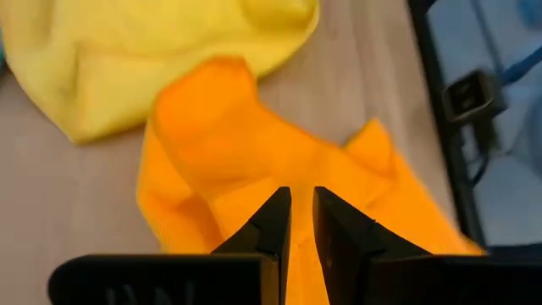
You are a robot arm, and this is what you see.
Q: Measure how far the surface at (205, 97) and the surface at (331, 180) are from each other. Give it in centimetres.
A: ~11.7 centimetres.
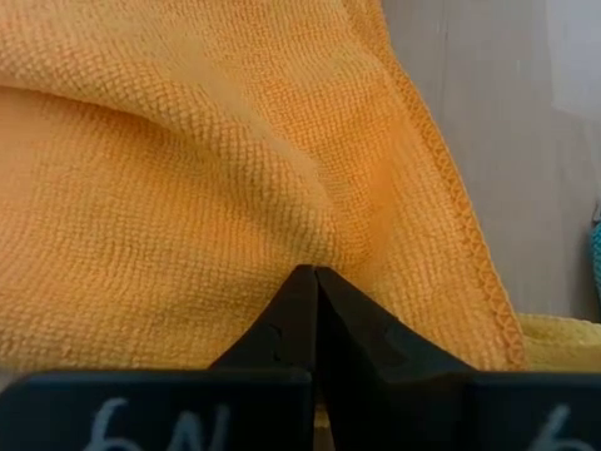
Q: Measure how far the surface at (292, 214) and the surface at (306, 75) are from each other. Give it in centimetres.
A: ~5.2 centimetres.
